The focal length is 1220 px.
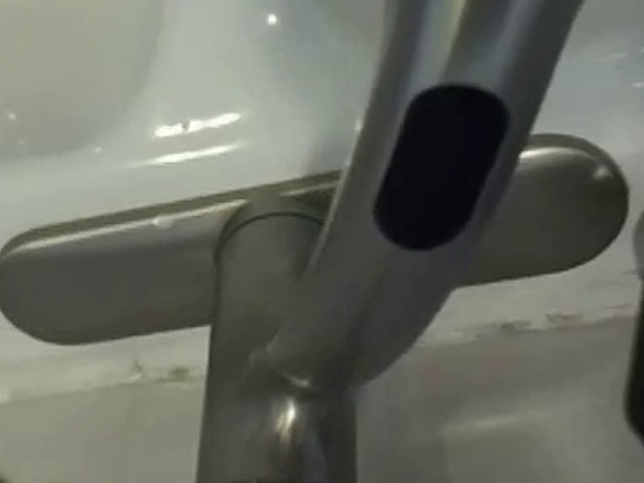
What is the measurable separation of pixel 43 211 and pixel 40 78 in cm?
8.0

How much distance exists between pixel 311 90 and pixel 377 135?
236 mm

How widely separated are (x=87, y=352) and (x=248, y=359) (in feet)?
0.564

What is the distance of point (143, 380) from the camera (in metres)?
0.557

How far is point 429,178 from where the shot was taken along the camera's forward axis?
0.834ft

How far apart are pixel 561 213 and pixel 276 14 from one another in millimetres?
133

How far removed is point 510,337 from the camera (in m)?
0.526

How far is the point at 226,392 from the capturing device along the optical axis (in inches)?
15.77

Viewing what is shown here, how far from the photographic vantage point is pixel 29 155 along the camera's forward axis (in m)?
0.508

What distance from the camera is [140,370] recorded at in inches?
21.84

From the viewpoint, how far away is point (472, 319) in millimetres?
529

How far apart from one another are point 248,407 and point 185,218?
0.137 m

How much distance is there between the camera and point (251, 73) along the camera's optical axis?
48.5cm

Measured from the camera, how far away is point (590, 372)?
50.2cm

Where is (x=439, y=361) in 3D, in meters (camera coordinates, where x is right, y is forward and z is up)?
(0.046, 0.522, -0.049)

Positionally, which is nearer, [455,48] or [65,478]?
[455,48]

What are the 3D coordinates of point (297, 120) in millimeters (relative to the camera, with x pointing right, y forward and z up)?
(-10, 490, 48)

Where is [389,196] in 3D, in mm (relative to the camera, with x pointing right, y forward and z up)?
(13, 258, 9)
